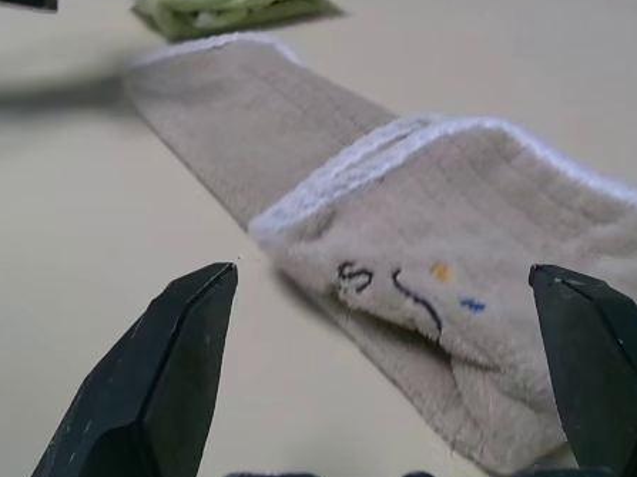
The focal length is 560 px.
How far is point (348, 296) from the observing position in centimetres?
18.5

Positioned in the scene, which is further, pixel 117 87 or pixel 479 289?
pixel 117 87

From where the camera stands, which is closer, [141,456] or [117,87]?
[141,456]

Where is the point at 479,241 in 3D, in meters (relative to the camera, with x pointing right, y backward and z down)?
(0.057, -0.197, 0.001)

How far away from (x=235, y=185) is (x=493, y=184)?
0.126m

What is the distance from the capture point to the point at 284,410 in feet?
0.583

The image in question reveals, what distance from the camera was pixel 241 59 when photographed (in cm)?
39.0

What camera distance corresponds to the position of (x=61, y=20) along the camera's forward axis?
20.38 inches

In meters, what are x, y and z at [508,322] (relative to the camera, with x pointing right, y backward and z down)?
(0.054, -0.160, 0.024)

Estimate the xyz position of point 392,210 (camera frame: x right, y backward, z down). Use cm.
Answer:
(2.7, -20.7, -1.0)

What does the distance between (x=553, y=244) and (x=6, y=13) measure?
1.827 ft

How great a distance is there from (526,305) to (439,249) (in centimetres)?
3.5

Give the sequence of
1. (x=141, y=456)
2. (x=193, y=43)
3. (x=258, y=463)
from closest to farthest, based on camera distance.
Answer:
(x=141, y=456)
(x=258, y=463)
(x=193, y=43)

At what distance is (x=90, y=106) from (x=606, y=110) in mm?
323

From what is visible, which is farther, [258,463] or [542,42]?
[542,42]

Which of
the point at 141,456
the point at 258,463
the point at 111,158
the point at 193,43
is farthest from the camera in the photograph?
the point at 193,43

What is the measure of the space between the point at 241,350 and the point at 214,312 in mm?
94

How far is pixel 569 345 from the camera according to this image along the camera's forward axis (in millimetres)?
99

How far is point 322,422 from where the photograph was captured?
0.570 feet

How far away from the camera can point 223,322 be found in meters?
0.113

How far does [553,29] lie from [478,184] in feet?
0.999

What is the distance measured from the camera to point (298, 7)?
1.647 feet

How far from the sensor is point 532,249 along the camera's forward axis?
0.638 feet
